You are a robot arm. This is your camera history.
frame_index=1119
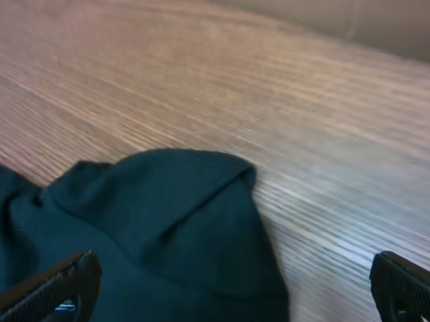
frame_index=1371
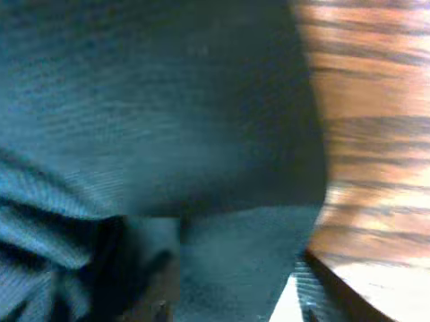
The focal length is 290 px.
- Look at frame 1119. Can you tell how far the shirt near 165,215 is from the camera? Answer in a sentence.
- That's 202mm.
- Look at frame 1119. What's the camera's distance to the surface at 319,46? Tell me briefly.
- Roughly 238mm from the viewpoint.
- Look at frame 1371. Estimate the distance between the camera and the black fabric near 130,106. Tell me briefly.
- Around 68mm.
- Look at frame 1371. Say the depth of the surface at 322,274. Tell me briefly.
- 72mm.
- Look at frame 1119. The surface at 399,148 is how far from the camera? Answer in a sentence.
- The depth is 195mm.
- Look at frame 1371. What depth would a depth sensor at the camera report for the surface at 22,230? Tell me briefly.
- Roughly 82mm.
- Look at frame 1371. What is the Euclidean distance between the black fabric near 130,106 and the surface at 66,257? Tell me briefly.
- Around 50mm, point to point.
